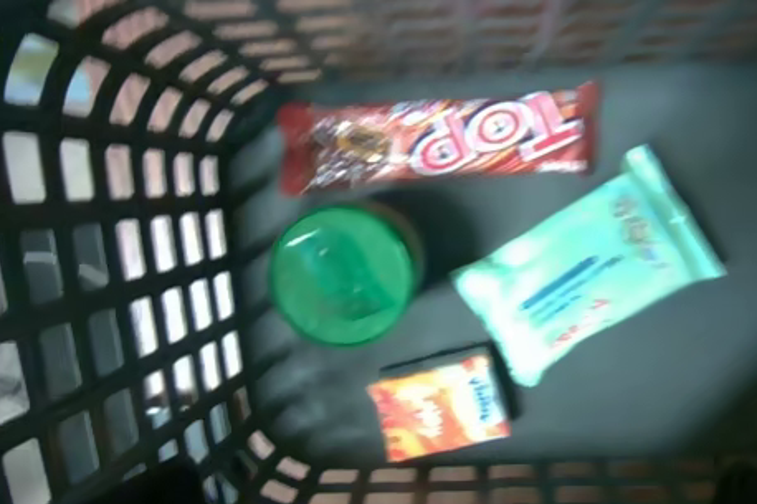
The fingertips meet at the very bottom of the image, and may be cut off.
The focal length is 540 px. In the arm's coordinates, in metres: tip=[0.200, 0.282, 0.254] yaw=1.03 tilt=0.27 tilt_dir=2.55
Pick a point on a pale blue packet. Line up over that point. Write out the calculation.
Pale blue packet: at (617, 250)
Going straight down, the gripper lands at: (446, 281)
Error right in the picture ≈ 0.095 m
Error up in the picture ≈ 0.023 m
Picture right, in the arm's axes = (cos(yaw), sin(yaw)) = (cos(1.03), sin(1.03)) = (0.515, 0.857)
Picture up, in the arm's axes = (-sin(yaw), cos(yaw)) = (-0.857, 0.515)
Move = error right × picture right + error up × picture up = 0.095 × (0.515, 0.857) + 0.023 × (-0.857, 0.515) = (0.029, 0.093) m
New position = tip + move = (0.200, 0.282) + (0.029, 0.093) = (0.229, 0.375) m
Length of the move = √(0.029² + 0.093²) = 0.097 m
Lined up before the move (within 0.02 m)? 0.097 ≥ 0.02, so no
